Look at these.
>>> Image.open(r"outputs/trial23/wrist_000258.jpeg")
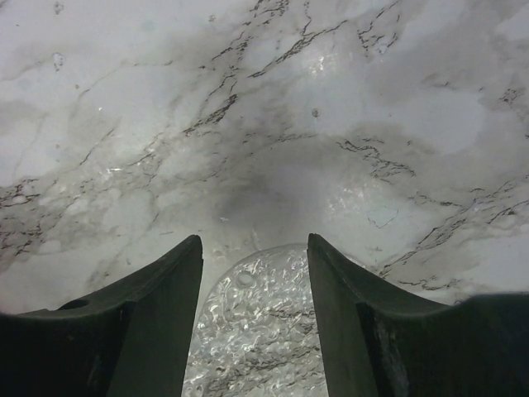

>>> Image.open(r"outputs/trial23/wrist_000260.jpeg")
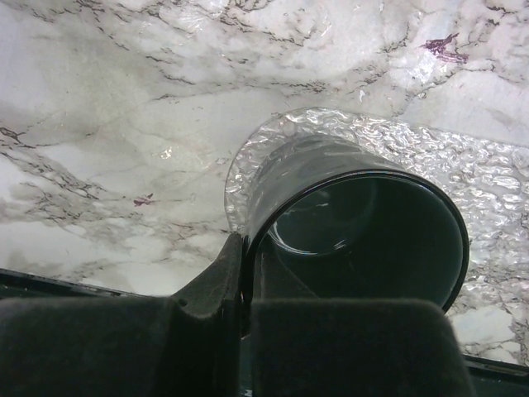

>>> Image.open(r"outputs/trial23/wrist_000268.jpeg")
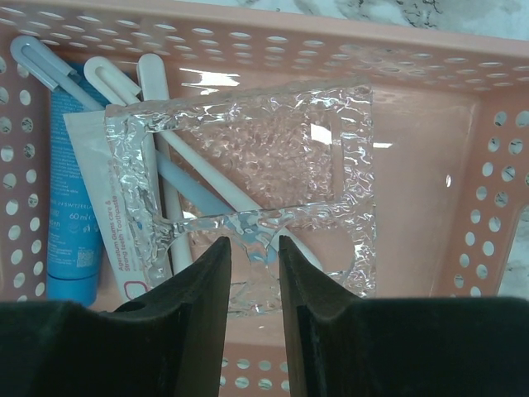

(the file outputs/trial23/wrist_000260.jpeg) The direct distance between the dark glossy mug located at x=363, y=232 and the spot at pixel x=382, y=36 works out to 11.2 centimetres.
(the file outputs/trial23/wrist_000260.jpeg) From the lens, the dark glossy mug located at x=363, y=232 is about 19.5 centimetres away.
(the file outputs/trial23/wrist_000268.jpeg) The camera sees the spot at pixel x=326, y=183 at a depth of 20.8 centimetres.
